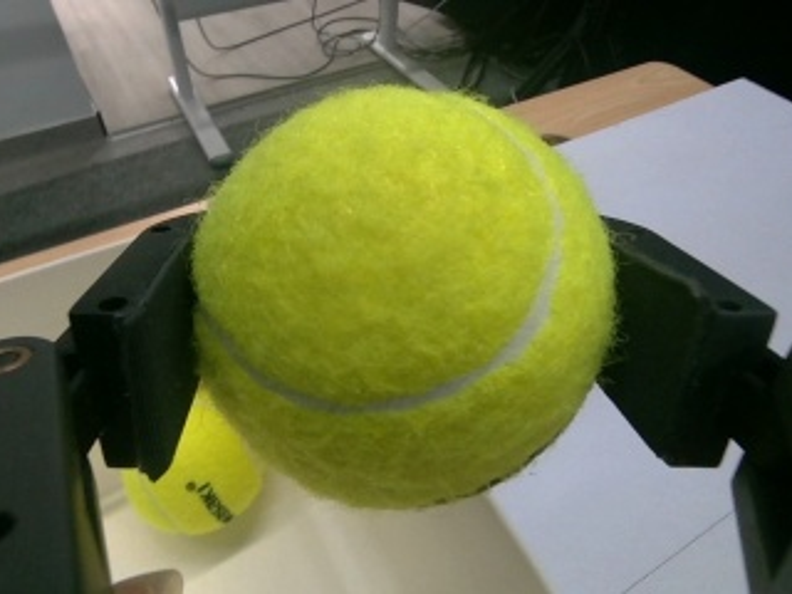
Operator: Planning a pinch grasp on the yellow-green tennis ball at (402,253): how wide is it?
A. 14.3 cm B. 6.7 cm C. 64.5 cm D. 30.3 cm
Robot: B
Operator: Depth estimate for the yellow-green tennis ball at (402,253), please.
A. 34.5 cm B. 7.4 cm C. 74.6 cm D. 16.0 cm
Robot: B
